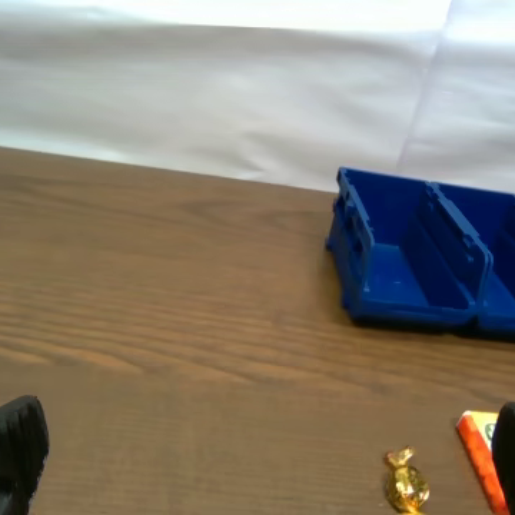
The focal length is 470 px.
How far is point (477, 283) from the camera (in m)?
0.369
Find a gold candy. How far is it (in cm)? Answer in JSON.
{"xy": [405, 484], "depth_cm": 26.3}
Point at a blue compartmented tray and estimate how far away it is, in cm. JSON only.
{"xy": [504, 263], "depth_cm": 48.2}
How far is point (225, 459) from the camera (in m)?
0.268
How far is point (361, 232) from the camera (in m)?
0.382
